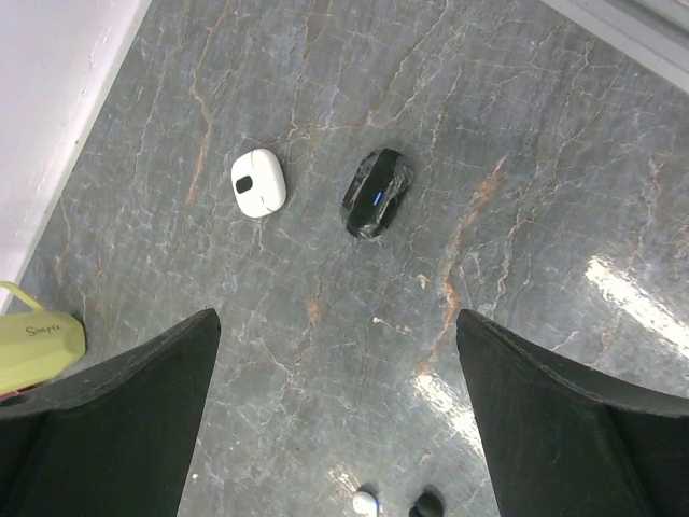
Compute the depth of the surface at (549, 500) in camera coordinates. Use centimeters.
About 8.4 centimeters.
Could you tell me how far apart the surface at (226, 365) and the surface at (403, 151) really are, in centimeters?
25.2 centimeters or so.
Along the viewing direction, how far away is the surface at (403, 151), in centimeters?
Somewhere near 30.8 centimeters.
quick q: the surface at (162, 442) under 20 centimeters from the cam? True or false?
True.
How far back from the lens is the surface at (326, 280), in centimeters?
Looks like 34.3 centimeters.
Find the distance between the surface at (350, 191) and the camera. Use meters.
About 0.303 meters from the camera.
